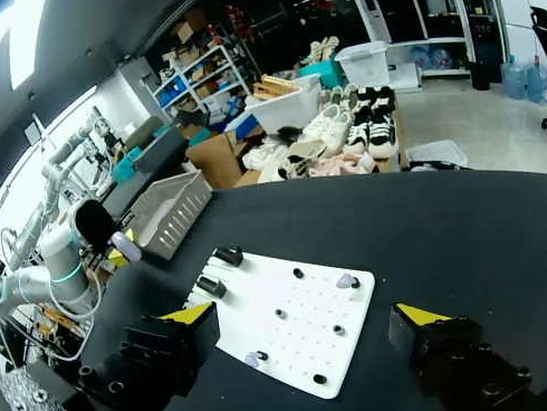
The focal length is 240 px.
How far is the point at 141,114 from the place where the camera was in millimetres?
4389

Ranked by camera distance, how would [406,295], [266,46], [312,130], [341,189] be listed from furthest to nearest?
[266,46]
[312,130]
[341,189]
[406,295]

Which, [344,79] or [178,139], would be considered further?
[178,139]

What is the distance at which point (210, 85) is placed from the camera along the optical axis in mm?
3648

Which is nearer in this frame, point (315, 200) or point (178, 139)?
point (315, 200)

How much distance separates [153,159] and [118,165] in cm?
89.8

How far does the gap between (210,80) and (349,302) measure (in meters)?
4.254

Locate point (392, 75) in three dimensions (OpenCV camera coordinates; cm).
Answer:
(74.1, -87.5, 123.0)

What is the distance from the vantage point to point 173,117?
4654 mm

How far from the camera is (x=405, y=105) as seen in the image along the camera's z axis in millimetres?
1996

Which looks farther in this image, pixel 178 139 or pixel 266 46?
pixel 266 46

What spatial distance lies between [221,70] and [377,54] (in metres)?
3.062

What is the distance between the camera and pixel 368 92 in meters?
1.014

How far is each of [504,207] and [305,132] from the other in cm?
84.8

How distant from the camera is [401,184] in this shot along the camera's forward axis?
0.340 meters

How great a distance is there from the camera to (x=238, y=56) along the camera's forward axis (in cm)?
311.9

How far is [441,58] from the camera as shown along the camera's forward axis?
6.020 ft

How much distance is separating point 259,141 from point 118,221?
1.892 metres

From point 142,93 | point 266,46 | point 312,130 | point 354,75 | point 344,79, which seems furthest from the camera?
point 142,93

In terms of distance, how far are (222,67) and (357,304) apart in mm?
3840

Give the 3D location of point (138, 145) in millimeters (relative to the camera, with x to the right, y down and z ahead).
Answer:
(-2103, -937, 3150)

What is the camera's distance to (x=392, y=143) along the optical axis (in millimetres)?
751

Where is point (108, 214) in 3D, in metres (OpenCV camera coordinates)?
(-0.315, 0.012, 0.368)
